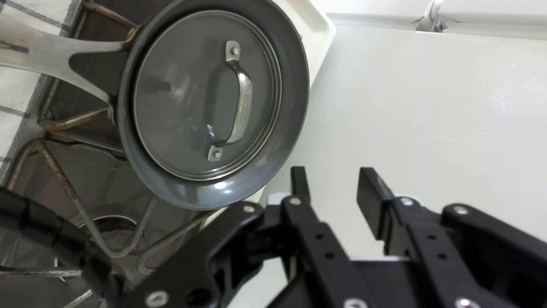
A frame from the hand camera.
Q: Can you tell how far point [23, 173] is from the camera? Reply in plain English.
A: Judging by eye, point [23, 173] is 26.3 cm from the camera.
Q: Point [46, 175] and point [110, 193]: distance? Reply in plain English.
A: Going straight from point [46, 175] to point [110, 193] covers 6.3 cm.
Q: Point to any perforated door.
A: I don't see the perforated door anywhere in the frame.
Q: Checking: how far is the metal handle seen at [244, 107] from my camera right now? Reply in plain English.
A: The distance between the lens and the metal handle seen at [244, 107] is 32.3 cm.
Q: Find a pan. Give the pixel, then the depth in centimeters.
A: [294, 94], 36.1 cm
